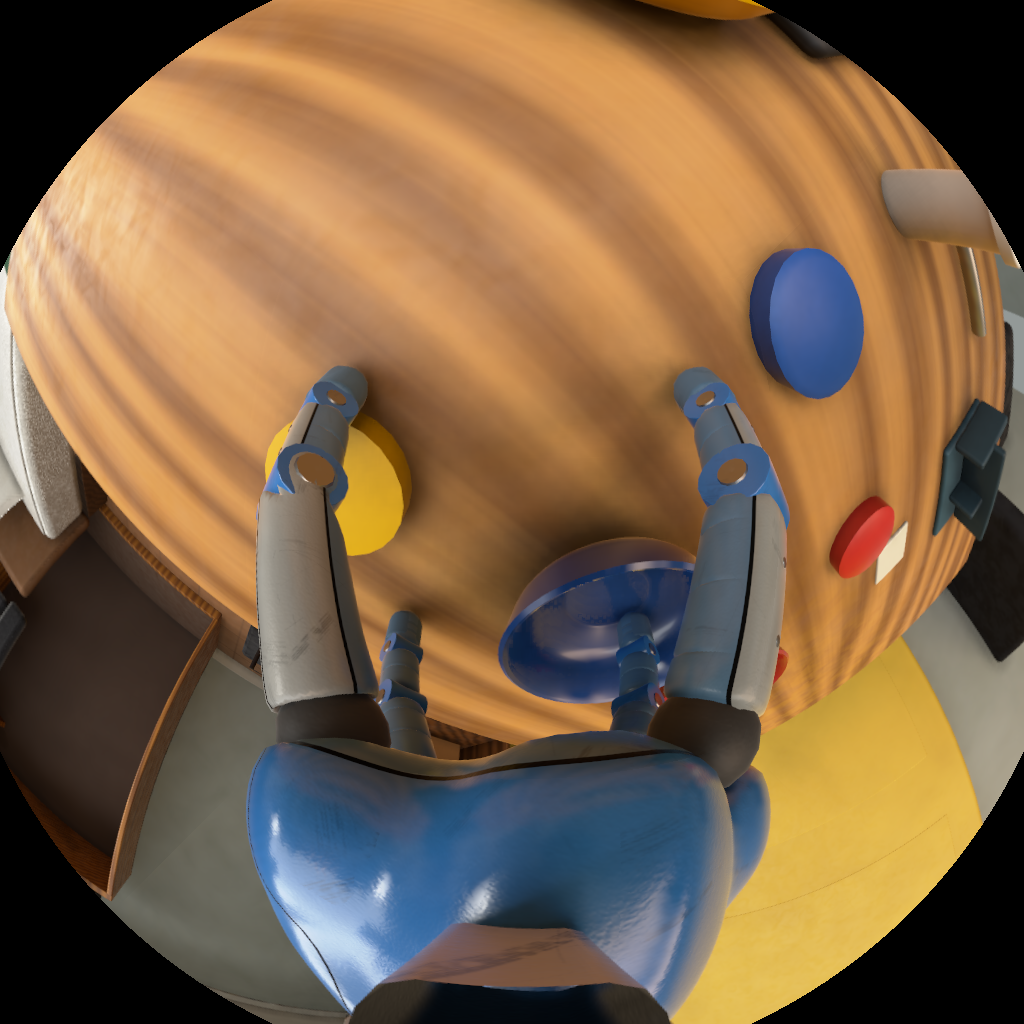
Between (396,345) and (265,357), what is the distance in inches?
2.35

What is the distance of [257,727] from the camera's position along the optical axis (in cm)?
156.4

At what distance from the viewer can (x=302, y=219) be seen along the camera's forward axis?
0.074 meters

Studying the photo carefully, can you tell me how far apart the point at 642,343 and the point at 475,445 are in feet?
0.240

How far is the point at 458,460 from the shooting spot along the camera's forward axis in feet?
0.431

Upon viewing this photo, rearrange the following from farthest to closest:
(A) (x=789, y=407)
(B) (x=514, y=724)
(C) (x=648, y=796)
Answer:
(B) (x=514, y=724) → (A) (x=789, y=407) → (C) (x=648, y=796)

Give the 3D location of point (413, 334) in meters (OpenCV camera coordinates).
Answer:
(-0.034, -0.062, 0.104)

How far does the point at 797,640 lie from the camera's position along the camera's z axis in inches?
8.82

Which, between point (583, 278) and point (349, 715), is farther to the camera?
point (583, 278)

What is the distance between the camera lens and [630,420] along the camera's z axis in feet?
0.398

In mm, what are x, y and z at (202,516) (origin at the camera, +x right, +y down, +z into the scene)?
(-189, 3, 147)

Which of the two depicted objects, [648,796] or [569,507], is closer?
[648,796]

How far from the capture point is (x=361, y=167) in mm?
65

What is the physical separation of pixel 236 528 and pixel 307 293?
137 millimetres

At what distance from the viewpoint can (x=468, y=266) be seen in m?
0.091

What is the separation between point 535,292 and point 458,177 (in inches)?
2.00

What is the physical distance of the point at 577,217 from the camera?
0.264ft

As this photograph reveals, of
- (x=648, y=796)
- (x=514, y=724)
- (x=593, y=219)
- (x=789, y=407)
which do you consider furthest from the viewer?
(x=514, y=724)

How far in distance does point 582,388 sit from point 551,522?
59mm

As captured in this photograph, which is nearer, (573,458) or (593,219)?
(593,219)

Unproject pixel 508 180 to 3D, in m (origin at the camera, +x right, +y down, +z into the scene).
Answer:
(-0.001, -0.107, 0.073)

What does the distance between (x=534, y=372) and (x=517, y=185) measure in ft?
0.225

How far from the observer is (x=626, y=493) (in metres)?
0.139
